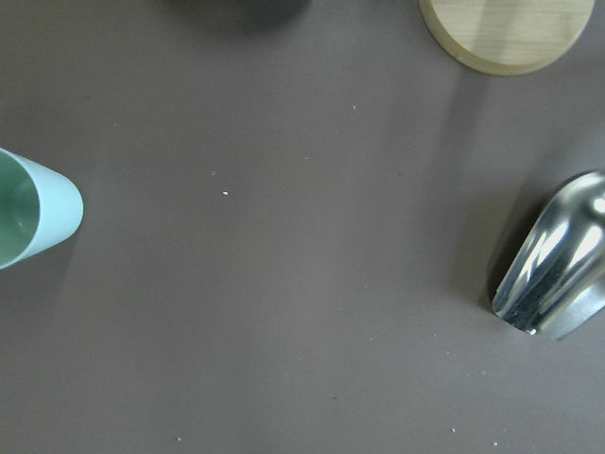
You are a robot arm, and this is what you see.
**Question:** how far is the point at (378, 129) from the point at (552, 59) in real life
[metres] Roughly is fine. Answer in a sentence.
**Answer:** The 3D distance between the point at (552, 59) and the point at (378, 129) comes to 0.15m.

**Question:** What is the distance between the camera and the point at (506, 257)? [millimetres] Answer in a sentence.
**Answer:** The depth of the point at (506, 257) is 370mm.

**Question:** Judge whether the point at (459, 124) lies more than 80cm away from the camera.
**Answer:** no

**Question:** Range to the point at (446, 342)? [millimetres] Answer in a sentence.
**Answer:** From the viewpoint of this photo, the point at (446, 342) is 369mm away.

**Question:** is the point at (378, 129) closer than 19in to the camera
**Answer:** yes

